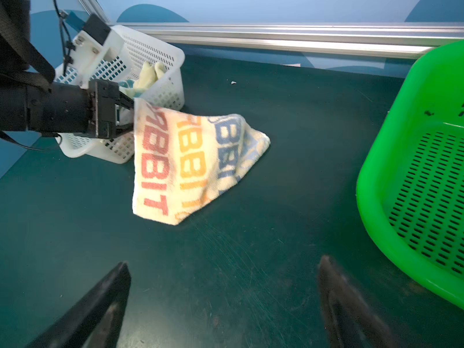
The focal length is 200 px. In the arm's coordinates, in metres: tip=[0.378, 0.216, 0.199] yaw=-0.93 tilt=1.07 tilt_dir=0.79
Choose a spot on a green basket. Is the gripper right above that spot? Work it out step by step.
Green basket: pixel (424, 180)
Spot straight below the gripper: (252, 288)
Error right in the picture: about 0.223 m
Error up in the picture: about 0.100 m
Picture right, in the arm's axes = (cos(yaw), sin(yaw)) = (cos(-0.93), sin(-0.93)) = (0.598, -0.802)
Picture up, in the arm's axes = (-sin(yaw), cos(yaw)) = (0.802, 0.598)
Move = error right * picture right + error up * picture up = 0.223 * (0.598, -0.802) + 0.100 * (0.802, 0.598) = (0.214, -0.119) m
Goal = tip + move = (0.378, 0.216) + (0.214, -0.119) = (0.592, 0.097) m
Length of the move = sqrt(0.214^2 + (-0.119)^2) = 0.245 m
Lined up (within 0.02 m)? 0.245 >= 0.02, so no
